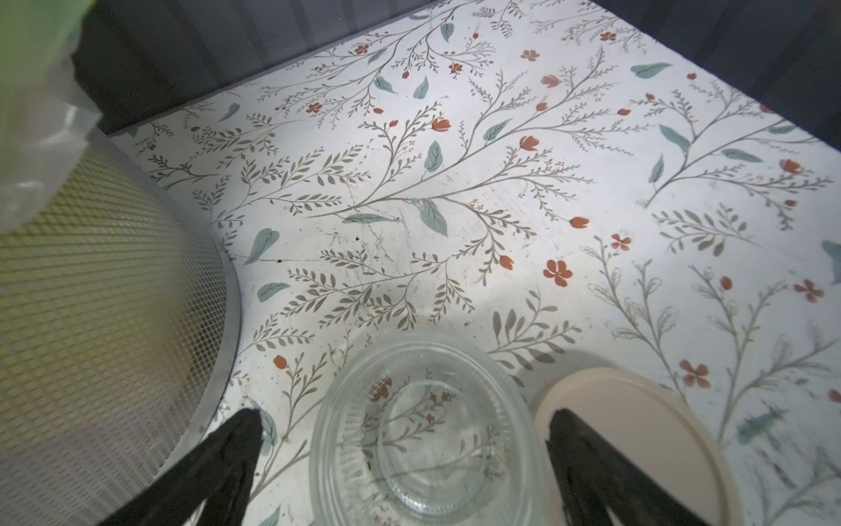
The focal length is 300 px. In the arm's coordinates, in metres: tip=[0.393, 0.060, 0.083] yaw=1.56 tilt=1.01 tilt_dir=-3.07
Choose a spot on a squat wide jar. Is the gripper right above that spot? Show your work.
Squat wide jar: pixel (423, 433)
Spot straight below the gripper: (426, 435)
Gap right in the picture ≈ -0.002 m
Gap up in the picture ≈ 0.000 m
Picture right, in the arm's axes = (cos(yaw), sin(yaw)) = (cos(1.56), sin(1.56)) = (0.011, 1.000)
Picture up, in the arm's axes = (-sin(yaw), cos(yaw)) = (-1.000, 0.011)
Move = gap right × picture right + gap up × picture up = -0.002 × (0.011, 1.000) + 0.000 × (-1.000, 0.011) = (0.000, -0.002) m
Goal = tip + move = (0.393, 0.060) + (0.000, -0.002) = (0.393, 0.058) m
Length of the move = √(0.000² + (-0.002)²) = 0.002 m
Lined up (within 0.02 m)? 0.002 < 0.02, so yes
